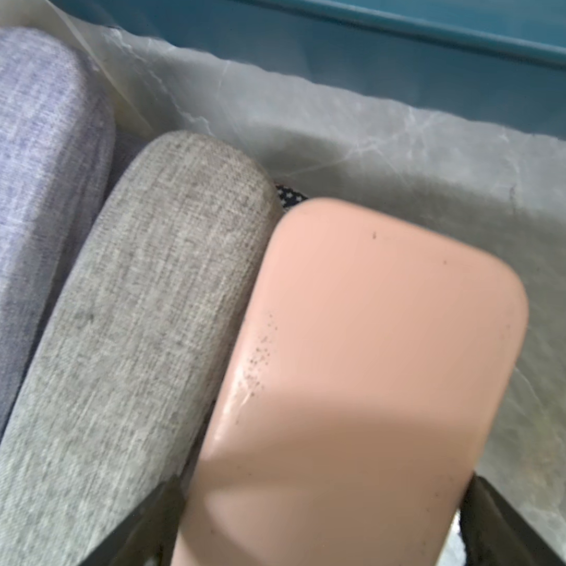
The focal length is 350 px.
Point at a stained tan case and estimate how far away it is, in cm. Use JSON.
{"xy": [377, 349], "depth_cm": 8.9}
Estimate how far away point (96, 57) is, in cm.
17.9
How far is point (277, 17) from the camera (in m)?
0.110
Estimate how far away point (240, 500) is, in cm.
9.0
